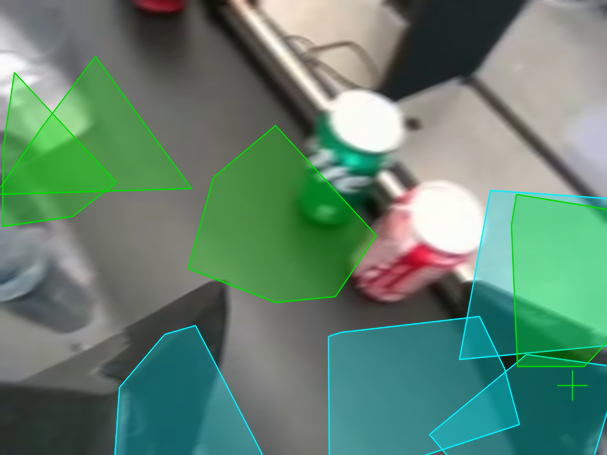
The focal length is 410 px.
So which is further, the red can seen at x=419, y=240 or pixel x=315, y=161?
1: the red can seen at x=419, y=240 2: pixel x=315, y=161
2: pixel x=315, y=161

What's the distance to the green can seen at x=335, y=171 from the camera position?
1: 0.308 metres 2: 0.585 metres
1: 0.308 metres

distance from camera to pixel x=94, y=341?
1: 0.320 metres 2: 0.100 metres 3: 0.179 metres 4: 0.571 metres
1: 0.320 metres

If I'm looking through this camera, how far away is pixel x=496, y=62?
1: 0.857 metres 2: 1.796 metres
2: 1.796 metres

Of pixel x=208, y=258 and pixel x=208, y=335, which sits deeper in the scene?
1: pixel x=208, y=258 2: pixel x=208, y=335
1: pixel x=208, y=258

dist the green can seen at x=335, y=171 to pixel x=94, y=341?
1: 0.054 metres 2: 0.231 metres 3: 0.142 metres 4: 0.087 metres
2: 0.231 metres

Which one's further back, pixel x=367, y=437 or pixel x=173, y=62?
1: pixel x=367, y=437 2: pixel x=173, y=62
2: pixel x=173, y=62

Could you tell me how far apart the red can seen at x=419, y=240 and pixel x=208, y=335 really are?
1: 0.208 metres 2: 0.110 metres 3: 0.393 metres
1: 0.208 metres

